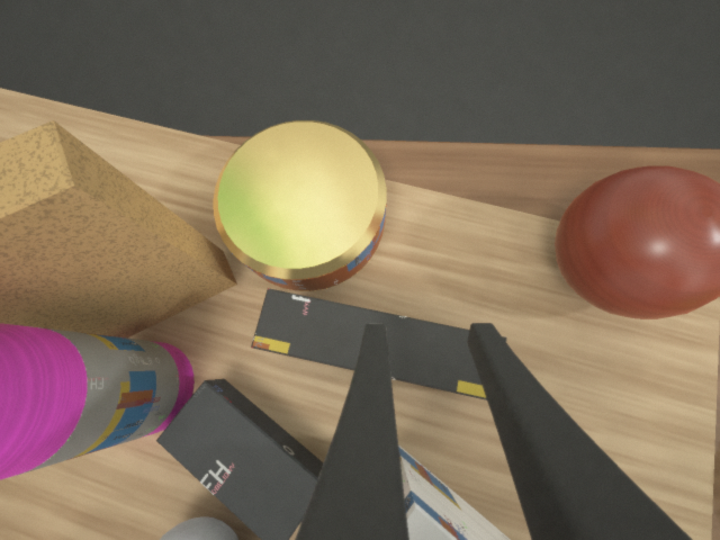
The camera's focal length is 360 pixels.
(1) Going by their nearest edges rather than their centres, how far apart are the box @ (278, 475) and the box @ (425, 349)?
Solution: 1.1 in
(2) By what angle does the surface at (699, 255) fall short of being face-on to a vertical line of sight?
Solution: 25°
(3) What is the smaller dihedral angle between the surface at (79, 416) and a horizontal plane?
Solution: 89°
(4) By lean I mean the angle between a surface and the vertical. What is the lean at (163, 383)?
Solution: 0°
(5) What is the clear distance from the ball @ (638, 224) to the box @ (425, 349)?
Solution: 1.8 in
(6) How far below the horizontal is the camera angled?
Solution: 75°
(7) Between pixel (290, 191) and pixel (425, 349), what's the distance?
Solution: 3.8 in
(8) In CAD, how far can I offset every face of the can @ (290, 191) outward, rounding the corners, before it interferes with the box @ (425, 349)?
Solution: 0.3 in
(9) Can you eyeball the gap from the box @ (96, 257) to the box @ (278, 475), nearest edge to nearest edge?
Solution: 1.7 in
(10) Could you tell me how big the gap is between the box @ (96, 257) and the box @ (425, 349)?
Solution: 1.3 in
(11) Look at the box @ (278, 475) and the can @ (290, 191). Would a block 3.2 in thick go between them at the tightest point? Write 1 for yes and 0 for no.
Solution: 0
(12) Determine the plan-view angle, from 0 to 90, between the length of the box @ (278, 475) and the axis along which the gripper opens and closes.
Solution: 37°
